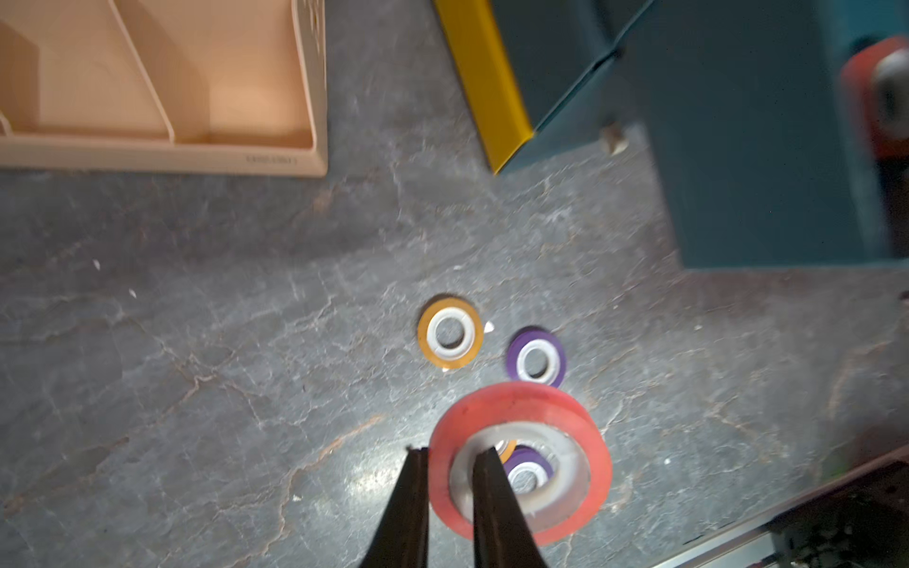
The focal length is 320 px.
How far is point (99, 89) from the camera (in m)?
0.199
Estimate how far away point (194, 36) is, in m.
0.189
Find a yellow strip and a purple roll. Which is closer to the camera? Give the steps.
Yellow strip: pixel (468, 20), depth: about 22.4 cm
Purple roll: pixel (531, 340), depth: about 27.6 cm
Depths: 22.4 < 27.6
Closer to the camera: yellow strip
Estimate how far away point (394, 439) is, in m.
0.257
